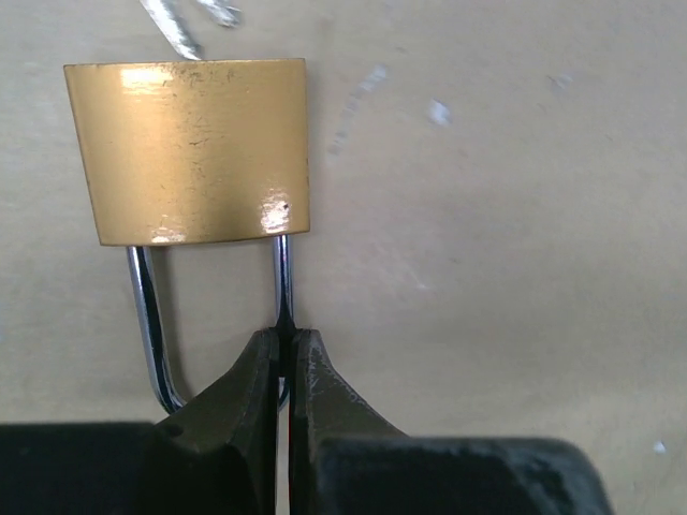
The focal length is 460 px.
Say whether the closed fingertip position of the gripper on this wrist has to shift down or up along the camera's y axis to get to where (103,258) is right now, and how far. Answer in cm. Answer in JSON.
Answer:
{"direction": "up", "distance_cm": 2.6}

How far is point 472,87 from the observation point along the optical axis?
0.134m

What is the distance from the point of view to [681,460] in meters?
0.197

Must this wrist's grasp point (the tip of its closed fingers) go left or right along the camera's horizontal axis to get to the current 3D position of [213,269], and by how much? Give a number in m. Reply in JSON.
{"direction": "left", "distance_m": 0.023}

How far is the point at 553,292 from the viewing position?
16.1 centimetres

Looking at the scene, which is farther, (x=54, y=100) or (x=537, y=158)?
(x=537, y=158)

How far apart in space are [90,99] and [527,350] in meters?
0.156

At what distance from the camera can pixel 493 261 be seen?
15.3cm

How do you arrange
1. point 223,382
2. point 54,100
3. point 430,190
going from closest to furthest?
point 223,382
point 54,100
point 430,190

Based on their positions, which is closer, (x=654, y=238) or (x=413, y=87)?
(x=413, y=87)

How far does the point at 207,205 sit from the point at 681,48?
14.3 centimetres

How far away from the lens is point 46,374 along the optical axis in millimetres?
141

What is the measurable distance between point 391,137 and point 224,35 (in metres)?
0.053

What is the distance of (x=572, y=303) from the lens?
0.163 meters

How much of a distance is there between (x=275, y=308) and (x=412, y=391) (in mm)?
60

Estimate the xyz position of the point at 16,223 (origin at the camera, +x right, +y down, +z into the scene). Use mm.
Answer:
(-93, -10, 125)

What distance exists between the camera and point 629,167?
0.150m

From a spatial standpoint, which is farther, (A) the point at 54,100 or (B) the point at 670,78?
(B) the point at 670,78

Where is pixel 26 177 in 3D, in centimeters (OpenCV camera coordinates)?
(-8.8, -2.2, 12.1)

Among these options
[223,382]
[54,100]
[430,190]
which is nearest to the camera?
[223,382]

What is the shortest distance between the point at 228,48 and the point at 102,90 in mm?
35

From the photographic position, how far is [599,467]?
19.1 cm

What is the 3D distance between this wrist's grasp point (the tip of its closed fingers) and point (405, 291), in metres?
0.040

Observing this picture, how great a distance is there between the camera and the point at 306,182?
121 millimetres

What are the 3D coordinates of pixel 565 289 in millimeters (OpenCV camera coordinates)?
(75, 11, 161)

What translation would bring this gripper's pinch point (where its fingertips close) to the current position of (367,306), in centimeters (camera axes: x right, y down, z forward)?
(2.5, -1.0, 0.4)

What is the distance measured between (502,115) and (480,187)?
22 mm
